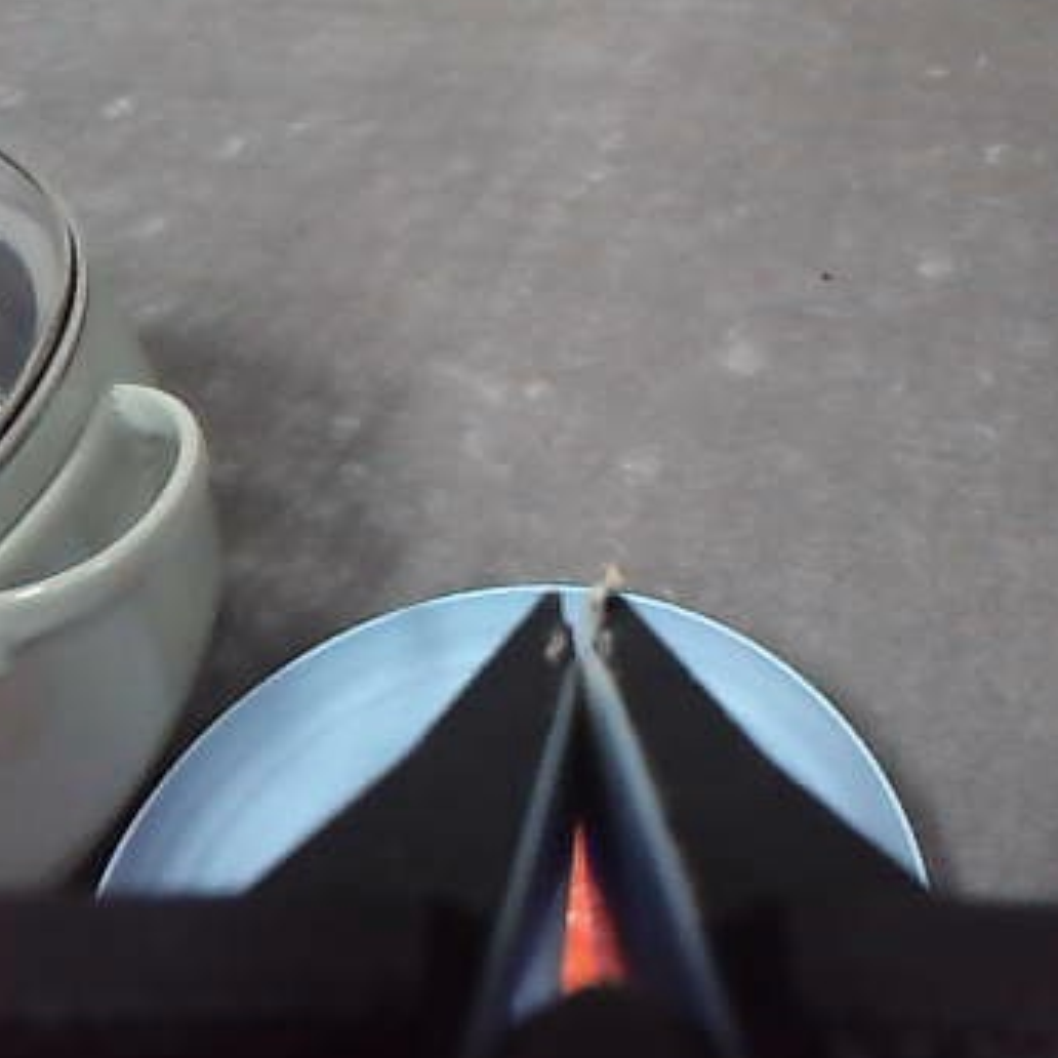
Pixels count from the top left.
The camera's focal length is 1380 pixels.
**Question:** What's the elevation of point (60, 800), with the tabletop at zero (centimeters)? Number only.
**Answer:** 5.0

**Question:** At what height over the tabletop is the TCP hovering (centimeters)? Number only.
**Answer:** 22.6

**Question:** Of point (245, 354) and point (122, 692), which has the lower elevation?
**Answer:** point (245, 354)

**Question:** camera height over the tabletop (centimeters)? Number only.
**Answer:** 33.3

